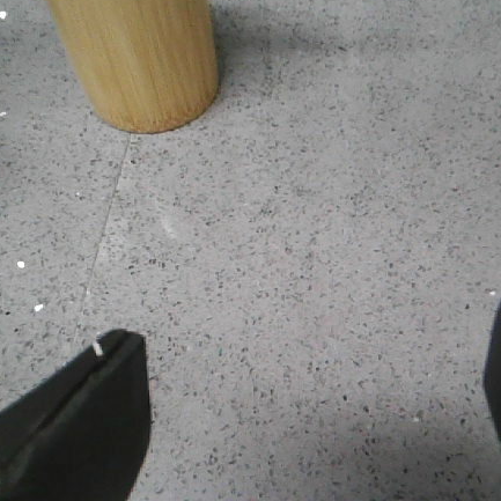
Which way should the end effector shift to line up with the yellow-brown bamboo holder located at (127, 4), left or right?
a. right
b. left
b. left
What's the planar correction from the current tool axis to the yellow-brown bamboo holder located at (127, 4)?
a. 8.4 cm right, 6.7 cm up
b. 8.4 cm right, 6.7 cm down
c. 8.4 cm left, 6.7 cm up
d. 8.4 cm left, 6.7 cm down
c. 8.4 cm left, 6.7 cm up
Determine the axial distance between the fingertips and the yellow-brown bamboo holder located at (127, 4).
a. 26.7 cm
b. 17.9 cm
b. 17.9 cm
